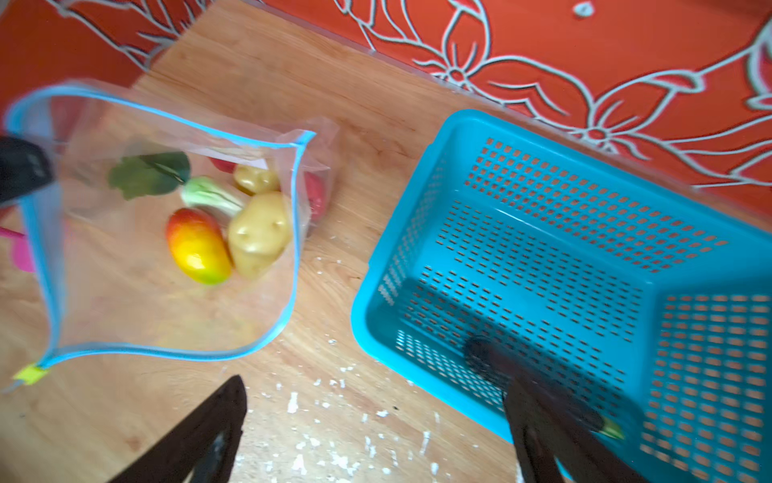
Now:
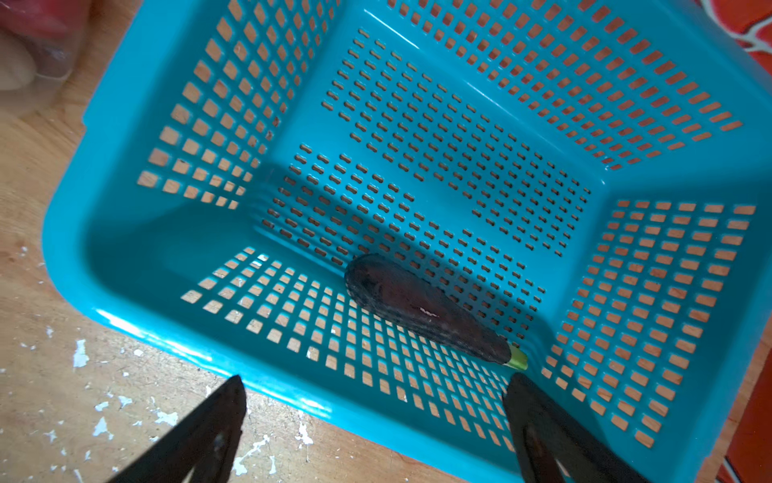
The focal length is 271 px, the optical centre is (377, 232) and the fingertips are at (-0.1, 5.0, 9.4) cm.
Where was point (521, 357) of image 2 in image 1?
[615, 426]
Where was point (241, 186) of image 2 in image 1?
[397, 292]
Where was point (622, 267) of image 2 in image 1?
[685, 348]
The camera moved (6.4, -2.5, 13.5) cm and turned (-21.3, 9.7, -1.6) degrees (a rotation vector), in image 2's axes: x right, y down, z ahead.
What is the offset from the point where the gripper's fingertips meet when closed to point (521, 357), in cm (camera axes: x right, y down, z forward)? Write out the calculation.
Match in image 1: (615, 426)
Lens distortion: small
With the camera's turn undone = (615, 426) rotated by (21.3, -9.7, 1.6) degrees = (513, 293)
Disparity in y = 293 − 357 = -64 px
Pixels from centre = 293 − 232 = 61 px
Depth = (focal length × move down − pixels from centre × move ahead) / disparity = (271 × (-2.5) − 61 × 13.5) / (-64) = (-677.5 − 823.5) / (-64) = -1501 / (-64) = 23.5 cm
Right of the camera ≈ 12.6 cm
Down from the camera ≈ 10.1 cm
From the fingertips = (right, down, depth) − fingertips = (12.6, 10.1, 23.5) − (-0.1, 5.0, 9.4) = (12.7, 5.1, 14.1) cm
Is that point where the fingertips would close? no
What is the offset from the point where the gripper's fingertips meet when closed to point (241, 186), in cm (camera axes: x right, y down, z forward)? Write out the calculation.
Match in image 1: (397, 292)
Lens distortion: small
With the camera's turn undone = (397, 292) rotated by (21.3, -9.7, 1.6) degrees = (350, 190)
Disparity in x = 350 − 241 = 109 px
Pixels from centre = 350 − 377 = -27 px
Depth = (focal length × move right − pixels from centre × move ahead) / disparity = (271 × 6.4 − (-27) × 13.5) / 109 = (1734.4 − (-364.5)) / 109 = 2098.9 / 109 = 19.3 cm
Right of the camera ≈ -9.7 cm
Down from the camera ≈ -3.1 cm
From the fingertips = (right, down, depth) − fingertips = (-9.7, -3.1, 19.3) − (-0.1, 5.0, 9.4) = (-9.6, -8.1, 9.9) cm
Is that point where the fingertips would close? no
